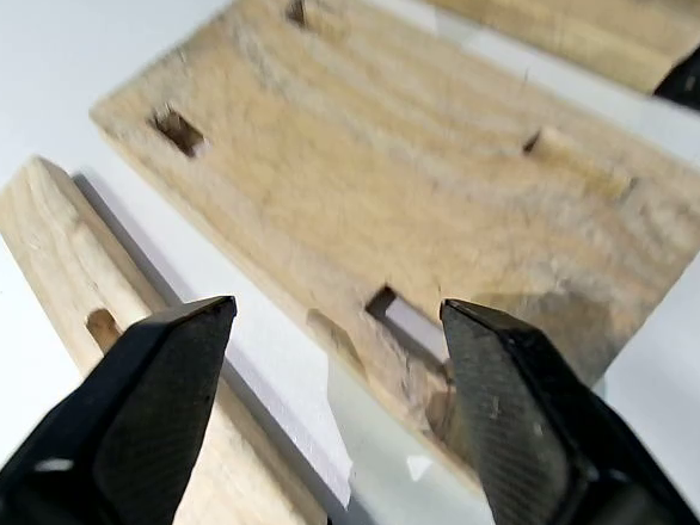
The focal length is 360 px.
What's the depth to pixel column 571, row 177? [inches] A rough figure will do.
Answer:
It's 6 in away.
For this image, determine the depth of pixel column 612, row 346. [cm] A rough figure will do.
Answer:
The depth is 12 cm.
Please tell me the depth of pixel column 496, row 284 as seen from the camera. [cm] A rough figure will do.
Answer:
That's 13 cm.
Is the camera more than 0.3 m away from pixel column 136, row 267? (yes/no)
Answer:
no
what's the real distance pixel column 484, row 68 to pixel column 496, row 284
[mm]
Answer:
My estimate is 100 mm.
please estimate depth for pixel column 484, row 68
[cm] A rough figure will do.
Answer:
I'd say 17 cm.
